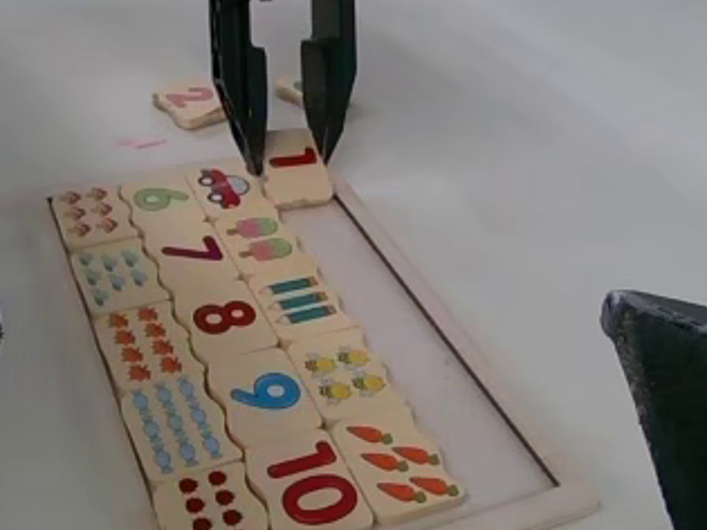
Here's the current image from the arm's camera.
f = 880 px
depth check: point column 447, row 178 beyond point column 198, row 239? (Y/N)
Answer:
Y.
point column 43, row 333 further than 700 mm from cam
(Y/N)
Answer:
N.
Estimate how far from the lens point column 537, row 106 is. Use millimetres.
Answer:
450
Estimate the distance from the camera to point column 63, row 342. Use millimetres.
Answer:
283
